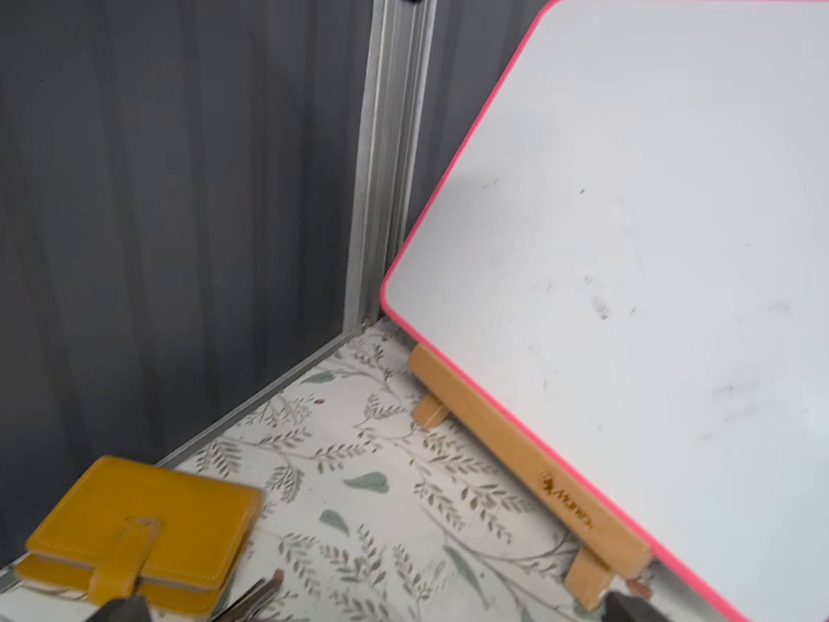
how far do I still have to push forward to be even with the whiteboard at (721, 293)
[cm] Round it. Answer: 18 cm along the approach axis.
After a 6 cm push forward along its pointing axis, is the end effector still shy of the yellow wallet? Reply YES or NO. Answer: YES
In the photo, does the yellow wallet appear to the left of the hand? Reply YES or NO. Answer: YES
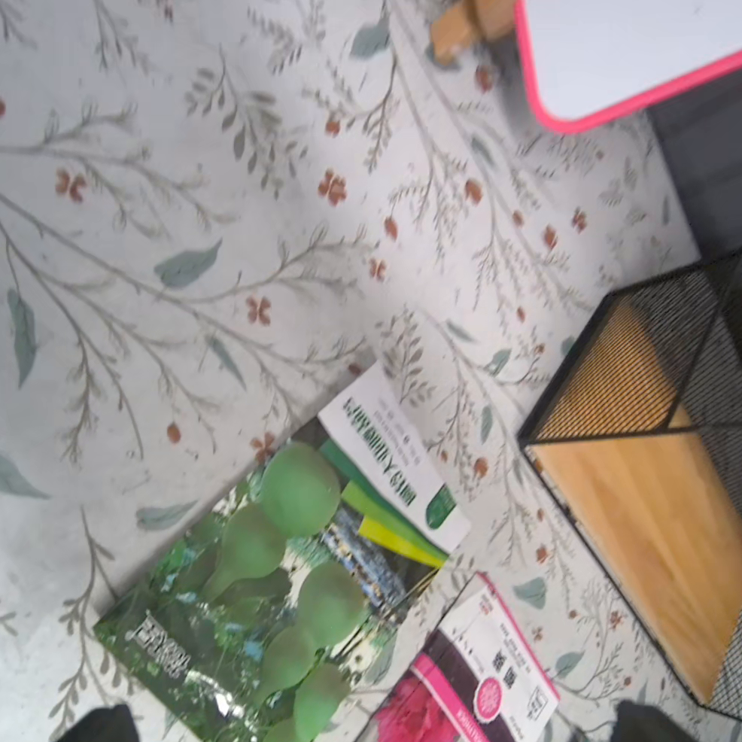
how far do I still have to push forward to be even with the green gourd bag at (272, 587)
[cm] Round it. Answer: 13 cm along the approach axis.
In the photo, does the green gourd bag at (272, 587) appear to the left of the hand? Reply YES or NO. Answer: YES
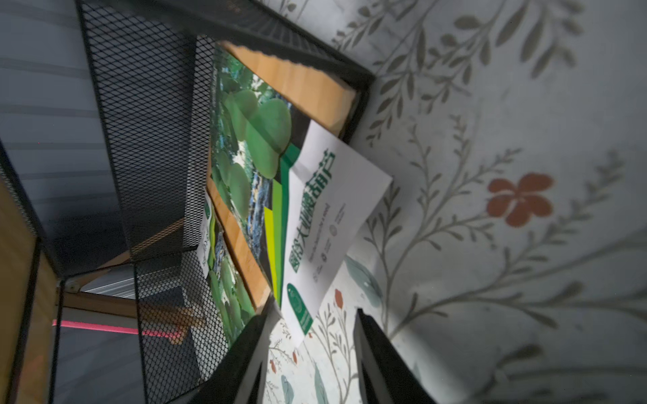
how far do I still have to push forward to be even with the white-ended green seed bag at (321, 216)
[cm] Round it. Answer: 2 cm along the approach axis.
